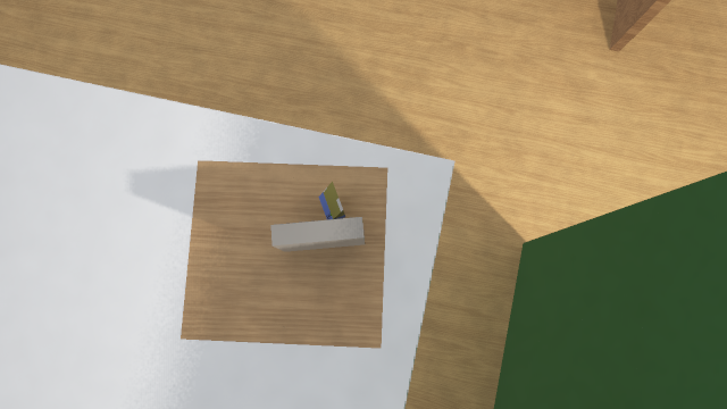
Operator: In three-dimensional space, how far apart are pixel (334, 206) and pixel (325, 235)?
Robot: 7.9 cm
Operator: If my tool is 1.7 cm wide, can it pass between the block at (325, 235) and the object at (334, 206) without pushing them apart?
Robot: no
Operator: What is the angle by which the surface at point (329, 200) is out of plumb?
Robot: 22°
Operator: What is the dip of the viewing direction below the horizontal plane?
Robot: 80°
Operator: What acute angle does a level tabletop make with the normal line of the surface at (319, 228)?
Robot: 90°
